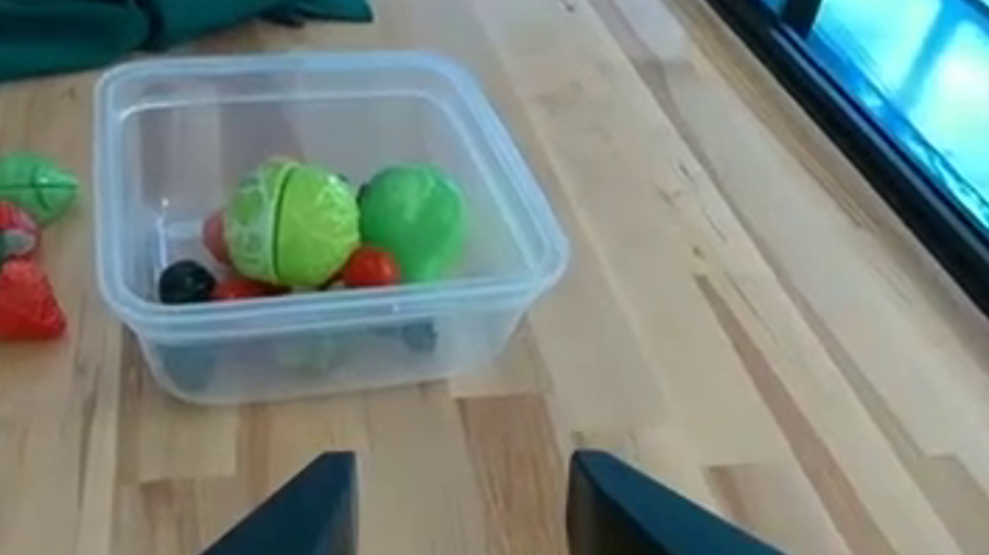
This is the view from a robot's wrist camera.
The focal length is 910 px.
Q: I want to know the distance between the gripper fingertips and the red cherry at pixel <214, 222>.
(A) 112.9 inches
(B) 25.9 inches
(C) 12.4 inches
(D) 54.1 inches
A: C
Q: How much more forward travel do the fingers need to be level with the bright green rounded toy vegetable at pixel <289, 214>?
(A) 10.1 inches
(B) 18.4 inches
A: A
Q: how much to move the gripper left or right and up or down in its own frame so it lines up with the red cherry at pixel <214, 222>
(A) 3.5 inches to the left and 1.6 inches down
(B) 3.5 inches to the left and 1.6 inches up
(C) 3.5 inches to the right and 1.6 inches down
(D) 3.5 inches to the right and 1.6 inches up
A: A
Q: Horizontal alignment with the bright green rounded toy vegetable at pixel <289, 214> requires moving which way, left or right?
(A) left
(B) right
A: A
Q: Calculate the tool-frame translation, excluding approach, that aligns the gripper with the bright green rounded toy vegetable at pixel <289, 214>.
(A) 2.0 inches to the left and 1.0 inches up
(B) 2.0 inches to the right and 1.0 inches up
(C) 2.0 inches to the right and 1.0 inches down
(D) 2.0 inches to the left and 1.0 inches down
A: D
